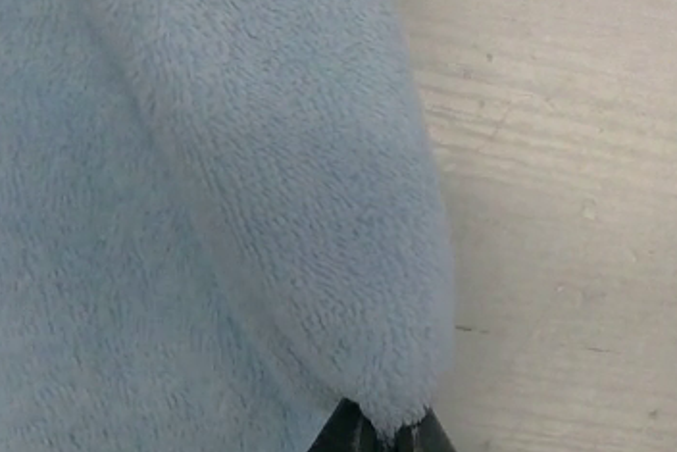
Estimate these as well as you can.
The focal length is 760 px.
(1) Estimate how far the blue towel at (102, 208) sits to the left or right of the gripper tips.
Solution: Roughly 0.061 meters to the left for the blue towel at (102, 208).
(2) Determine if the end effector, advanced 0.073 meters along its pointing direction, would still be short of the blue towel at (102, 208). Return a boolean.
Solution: false
